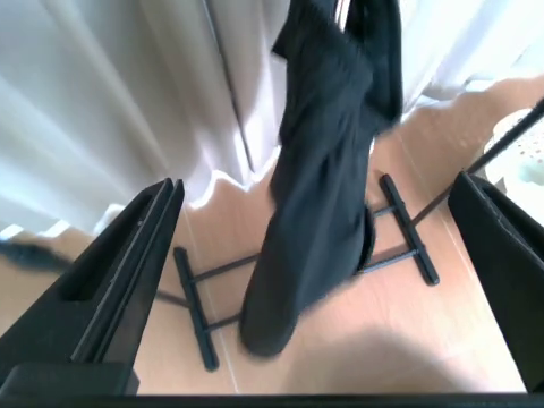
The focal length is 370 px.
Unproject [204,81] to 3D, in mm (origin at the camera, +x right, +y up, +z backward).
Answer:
(-152, 281, -850)

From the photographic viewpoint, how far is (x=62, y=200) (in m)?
1.110

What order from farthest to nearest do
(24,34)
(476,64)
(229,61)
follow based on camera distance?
(476,64)
(229,61)
(24,34)

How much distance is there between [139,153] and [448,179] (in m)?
1.069

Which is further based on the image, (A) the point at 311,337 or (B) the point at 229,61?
(A) the point at 311,337

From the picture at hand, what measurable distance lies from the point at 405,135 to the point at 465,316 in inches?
27.13

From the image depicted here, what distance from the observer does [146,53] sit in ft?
2.438

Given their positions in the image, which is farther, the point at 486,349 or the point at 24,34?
the point at 486,349

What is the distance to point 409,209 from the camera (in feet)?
4.283

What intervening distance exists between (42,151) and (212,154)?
450mm

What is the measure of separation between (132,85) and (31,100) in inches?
7.68

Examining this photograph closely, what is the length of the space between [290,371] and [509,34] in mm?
1161

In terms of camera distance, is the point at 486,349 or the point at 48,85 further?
the point at 486,349

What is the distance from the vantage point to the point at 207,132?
1042 mm

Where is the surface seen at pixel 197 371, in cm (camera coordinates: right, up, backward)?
(-22.8, -52.1, -115.1)

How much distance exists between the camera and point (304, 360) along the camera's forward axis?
1.145 metres

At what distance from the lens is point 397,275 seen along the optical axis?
1.223m

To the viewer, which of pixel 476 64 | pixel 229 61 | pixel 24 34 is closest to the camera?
pixel 24 34

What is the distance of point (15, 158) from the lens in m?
0.900

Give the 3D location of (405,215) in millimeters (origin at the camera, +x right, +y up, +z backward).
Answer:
(469, -43, -1274)

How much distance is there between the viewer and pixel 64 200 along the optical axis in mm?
1113

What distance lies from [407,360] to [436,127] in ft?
2.851

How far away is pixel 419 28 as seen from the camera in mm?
881
